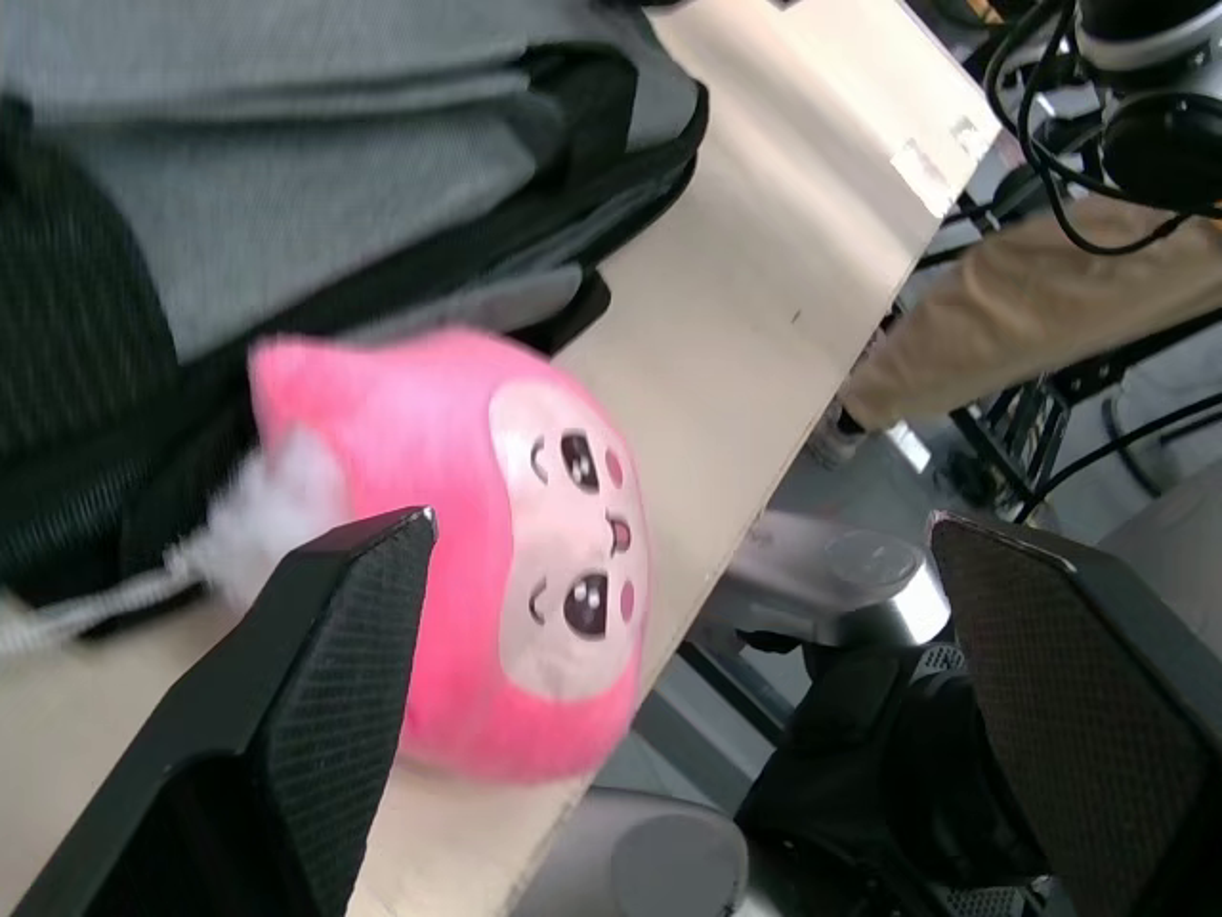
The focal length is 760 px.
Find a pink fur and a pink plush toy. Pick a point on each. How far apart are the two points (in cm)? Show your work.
Pink fur: pixel (401, 411), depth ≈ 14.2 cm
Pink plush toy: pixel (451, 421), depth ≈ 14.6 cm
Offset in the image plane ≈ 0.9 cm
Depth offset = 14.6 − 14.2 = 0.4 cm
Total distance = √(offset in the image plane² + depth offset²) = √(0.9² + 0.4²) = 1.0 cm
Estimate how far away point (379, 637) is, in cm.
8.0
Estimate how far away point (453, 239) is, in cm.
18.9
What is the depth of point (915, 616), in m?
0.465
